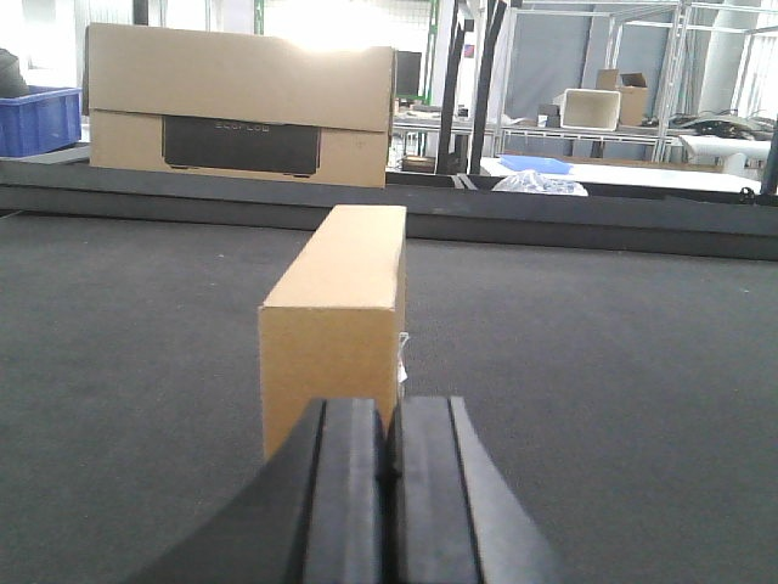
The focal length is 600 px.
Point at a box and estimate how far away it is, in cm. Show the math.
Position in the image: (192, 102)
Edge pixels: (91, 94), (390, 117)
Apparent size = √((390 - 91)² + (117 - 94)²) = 300 px
Real size ≈ 46.9 cm
Distance = focal length × real size / apparent size = 600 × 46.9 / 300 = 93.8 cm
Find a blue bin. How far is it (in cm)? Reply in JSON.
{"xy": [41, 121], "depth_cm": 167.5}
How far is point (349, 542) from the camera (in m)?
0.074
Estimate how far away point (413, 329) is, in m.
0.611
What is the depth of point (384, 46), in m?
0.940
